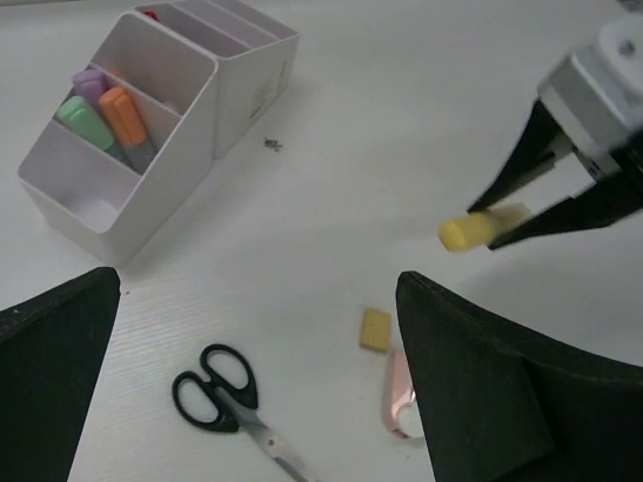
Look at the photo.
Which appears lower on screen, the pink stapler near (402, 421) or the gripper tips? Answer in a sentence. In the camera image, the pink stapler near (402, 421) appears lower than the gripper tips.
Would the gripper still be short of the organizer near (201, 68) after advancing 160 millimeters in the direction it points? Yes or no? Yes.
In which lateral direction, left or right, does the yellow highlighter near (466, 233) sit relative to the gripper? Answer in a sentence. For alignment with the yellow highlighter near (466, 233), the direction of travel is right.
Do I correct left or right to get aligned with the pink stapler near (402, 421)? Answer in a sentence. From the hand's current position, the pink stapler near (402, 421) is to the right.
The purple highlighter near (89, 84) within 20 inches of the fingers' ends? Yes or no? Yes.
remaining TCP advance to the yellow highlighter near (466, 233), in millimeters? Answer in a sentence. Projected onto the approach axis, the distance from the fingertips to the yellow highlighter near (466, 233) comes to 103 millimeters.
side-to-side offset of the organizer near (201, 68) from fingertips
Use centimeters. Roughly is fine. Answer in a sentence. The off-center distance of the organizer near (201, 68) from the gripper centerline is 5 centimeters to the left.
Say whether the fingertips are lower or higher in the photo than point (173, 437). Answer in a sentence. The fingertips are higher in the photo.
